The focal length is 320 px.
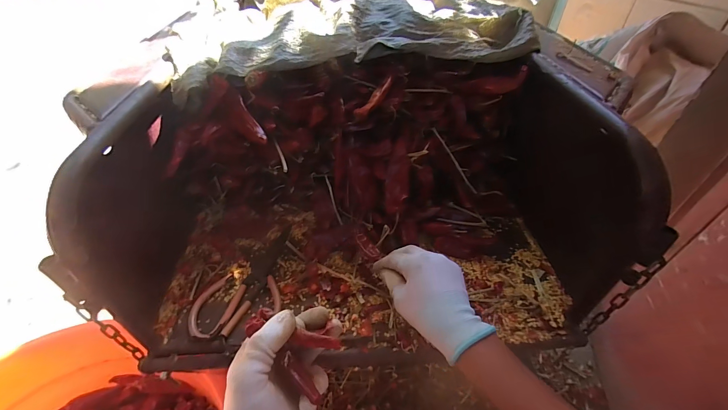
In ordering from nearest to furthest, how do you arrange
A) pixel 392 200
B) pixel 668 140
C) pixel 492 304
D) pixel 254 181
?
pixel 492 304, pixel 392 200, pixel 254 181, pixel 668 140

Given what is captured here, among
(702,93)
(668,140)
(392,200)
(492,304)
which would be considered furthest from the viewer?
(668,140)

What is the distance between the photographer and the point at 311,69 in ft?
1.539

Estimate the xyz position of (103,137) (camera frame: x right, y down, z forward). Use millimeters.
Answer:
(-252, -66, 315)

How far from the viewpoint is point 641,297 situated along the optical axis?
26.49 inches

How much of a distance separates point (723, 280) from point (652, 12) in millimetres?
1053

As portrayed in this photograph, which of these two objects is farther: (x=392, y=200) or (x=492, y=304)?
(x=392, y=200)

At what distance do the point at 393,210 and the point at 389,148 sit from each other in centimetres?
9.2

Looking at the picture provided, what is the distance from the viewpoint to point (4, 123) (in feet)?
5.227

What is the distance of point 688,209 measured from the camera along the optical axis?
0.606 metres

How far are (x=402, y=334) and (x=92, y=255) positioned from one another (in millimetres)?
329

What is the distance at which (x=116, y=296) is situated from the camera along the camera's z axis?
334 mm

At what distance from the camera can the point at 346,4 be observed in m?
0.486

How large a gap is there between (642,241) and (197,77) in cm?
52.1

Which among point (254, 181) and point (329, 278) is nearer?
point (329, 278)

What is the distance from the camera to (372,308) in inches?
16.43

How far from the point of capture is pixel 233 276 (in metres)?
0.453

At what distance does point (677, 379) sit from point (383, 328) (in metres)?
0.577

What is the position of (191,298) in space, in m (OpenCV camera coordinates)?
(-0.225, 0.122, 0.424)

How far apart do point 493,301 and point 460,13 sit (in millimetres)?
456

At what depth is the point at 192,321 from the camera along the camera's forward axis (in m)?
0.401

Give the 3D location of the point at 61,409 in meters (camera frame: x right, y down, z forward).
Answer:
(-0.592, 0.400, 0.637)

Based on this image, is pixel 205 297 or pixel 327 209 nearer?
pixel 205 297
